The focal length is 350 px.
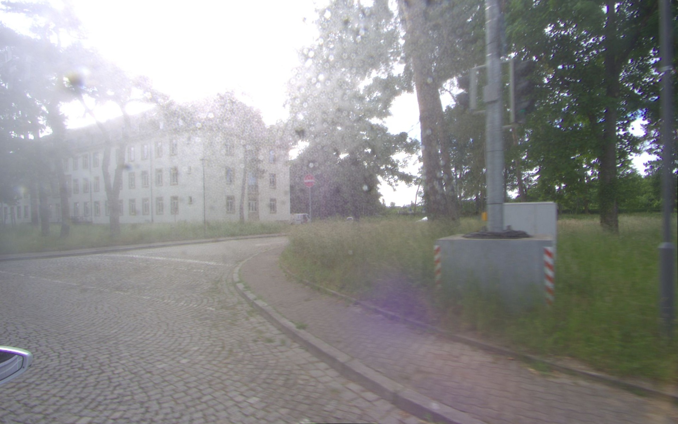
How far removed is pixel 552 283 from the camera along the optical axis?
4059 millimetres

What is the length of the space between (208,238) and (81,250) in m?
8.29

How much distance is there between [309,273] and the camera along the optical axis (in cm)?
782

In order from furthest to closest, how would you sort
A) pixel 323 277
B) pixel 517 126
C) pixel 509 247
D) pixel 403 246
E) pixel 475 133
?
pixel 475 133 > pixel 323 277 > pixel 403 246 > pixel 517 126 > pixel 509 247

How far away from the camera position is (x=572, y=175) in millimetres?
14414

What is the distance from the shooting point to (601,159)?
1443 centimetres

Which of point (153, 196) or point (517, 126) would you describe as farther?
point (153, 196)

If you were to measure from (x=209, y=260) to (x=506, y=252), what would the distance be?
11.0m

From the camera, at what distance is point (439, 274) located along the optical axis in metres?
4.65

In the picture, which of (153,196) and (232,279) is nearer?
(232,279)

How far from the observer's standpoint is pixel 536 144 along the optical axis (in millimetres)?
14475

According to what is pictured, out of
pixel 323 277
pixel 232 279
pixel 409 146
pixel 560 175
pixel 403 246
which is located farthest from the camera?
pixel 409 146

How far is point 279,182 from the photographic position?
5274 cm

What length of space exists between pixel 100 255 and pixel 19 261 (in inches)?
100.0

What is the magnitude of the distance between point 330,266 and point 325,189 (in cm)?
3294

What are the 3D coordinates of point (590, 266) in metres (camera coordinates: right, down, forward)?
(4.52, 0.84, 6.25)

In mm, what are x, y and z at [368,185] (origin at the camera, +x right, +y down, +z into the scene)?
(1728, -1919, 20944)

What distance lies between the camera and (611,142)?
44.0 feet

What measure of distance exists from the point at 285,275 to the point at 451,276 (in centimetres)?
526

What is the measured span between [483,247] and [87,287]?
855cm

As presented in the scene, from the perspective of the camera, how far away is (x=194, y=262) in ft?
40.6

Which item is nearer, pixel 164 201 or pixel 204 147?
pixel 204 147

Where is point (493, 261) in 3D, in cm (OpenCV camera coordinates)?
(196, 53, 441)
